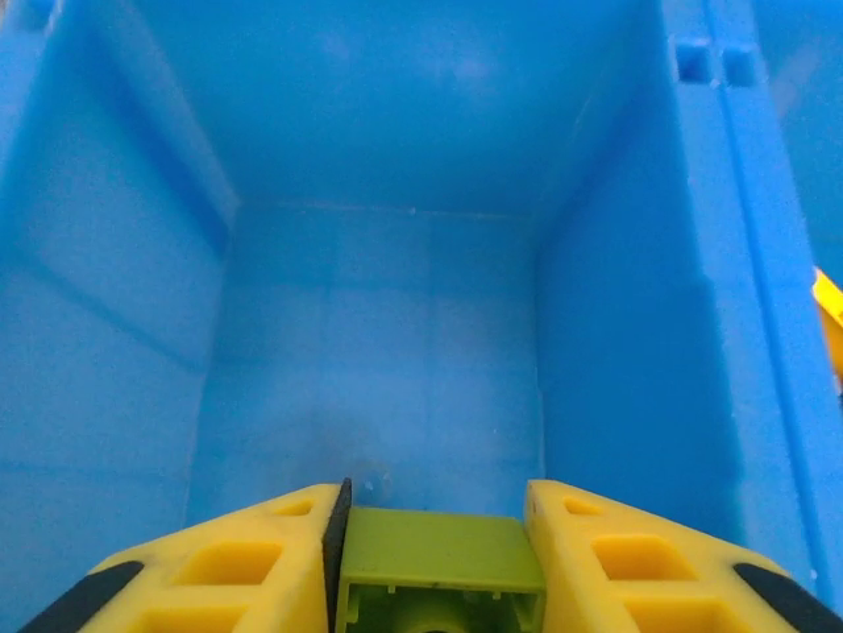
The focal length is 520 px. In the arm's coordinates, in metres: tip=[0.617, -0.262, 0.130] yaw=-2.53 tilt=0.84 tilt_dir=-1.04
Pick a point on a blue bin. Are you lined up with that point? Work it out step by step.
Blue bin: at (445, 253)
Spot straight below the gripper: (435, 511)
Gap right in the picture ≈ 0.012 m
Gap up in the picture ≈ 0.102 m
Picture right, in the arm's axes = (cos(yaw), sin(yaw)) = (cos(-2.53), sin(-2.53)) = (-0.819, -0.574)
Picture up, in the arm's axes = (-sin(yaw), cos(yaw)) = (0.574, -0.819)
Move = gap right · picture right + gap up · picture up = 0.012 · (-0.819, -0.574) + 0.102 · (0.574, -0.819) = (0.049, -0.090) m
New position = tip + move = (0.617, -0.262) + (0.049, -0.090) = (0.666, -0.352) m
Length of the move = √(0.049² + (-0.090)²) = 0.102 m
Lined up (within 0.02 m)? 0.102 ≥ 0.02, so no
